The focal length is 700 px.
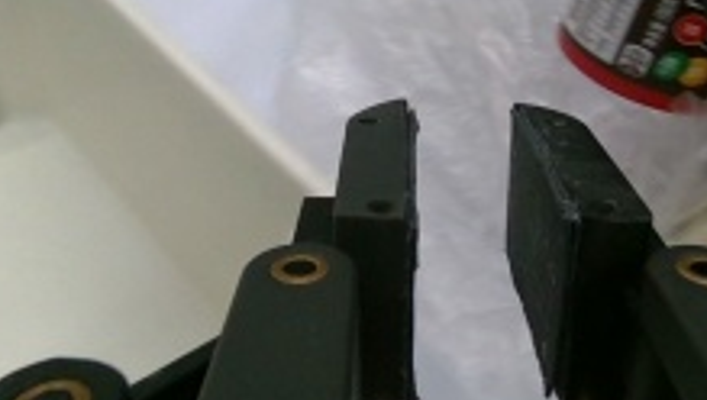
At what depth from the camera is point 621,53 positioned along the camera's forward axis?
20.8cm

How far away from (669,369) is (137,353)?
0.540ft

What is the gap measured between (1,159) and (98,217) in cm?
4.6

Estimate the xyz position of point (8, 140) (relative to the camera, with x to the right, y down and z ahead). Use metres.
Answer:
(-0.122, -0.022, 0.253)

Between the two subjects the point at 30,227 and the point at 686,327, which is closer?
the point at 686,327

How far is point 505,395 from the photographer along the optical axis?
20.2 centimetres

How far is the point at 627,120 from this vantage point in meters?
0.217

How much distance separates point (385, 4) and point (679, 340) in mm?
180

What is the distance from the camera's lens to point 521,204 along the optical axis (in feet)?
0.322

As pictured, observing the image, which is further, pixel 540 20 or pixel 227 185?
pixel 540 20

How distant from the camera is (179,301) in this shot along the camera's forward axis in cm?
21.3

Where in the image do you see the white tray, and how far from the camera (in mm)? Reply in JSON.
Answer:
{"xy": [111, 20], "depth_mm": 187}

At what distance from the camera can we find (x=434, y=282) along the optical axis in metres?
0.224

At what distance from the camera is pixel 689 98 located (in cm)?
20.7

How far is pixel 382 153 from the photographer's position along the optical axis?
0.296 feet

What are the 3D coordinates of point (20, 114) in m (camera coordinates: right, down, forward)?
(-0.119, -0.031, 0.257)

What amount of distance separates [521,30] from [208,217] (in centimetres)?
12.6
